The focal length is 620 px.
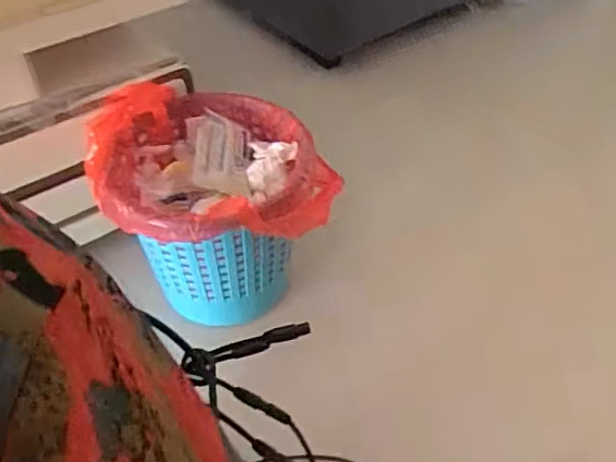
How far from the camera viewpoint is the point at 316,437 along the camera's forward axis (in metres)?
0.798

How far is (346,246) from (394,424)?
0.867 metres

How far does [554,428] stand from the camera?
2.477 feet

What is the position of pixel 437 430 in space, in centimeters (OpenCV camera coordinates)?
(16.4, 25.3, 78.4)

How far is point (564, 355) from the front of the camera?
0.769m

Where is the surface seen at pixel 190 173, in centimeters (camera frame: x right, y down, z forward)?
(-15.8, -7.7, 84.1)

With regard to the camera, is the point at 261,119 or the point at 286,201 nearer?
the point at 286,201

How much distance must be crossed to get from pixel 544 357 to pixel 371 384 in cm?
22.2

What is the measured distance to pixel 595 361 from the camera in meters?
0.752

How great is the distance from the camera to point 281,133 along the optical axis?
0.932 meters

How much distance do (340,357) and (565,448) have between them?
0.299 metres

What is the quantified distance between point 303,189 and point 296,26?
881 mm

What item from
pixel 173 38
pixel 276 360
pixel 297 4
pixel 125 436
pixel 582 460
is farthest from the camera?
pixel 173 38

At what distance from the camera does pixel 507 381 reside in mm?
775

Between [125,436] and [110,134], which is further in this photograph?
[110,134]

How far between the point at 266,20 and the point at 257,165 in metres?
0.838

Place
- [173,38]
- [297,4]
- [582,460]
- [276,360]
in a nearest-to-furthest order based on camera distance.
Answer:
[582,460] → [276,360] → [297,4] → [173,38]

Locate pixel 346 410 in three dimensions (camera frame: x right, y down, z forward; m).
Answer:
(0.049, 0.232, 0.806)

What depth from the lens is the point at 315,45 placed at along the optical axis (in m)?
1.570

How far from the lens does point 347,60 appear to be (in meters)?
1.628

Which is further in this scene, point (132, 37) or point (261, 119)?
point (132, 37)

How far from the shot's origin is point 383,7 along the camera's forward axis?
146.6cm
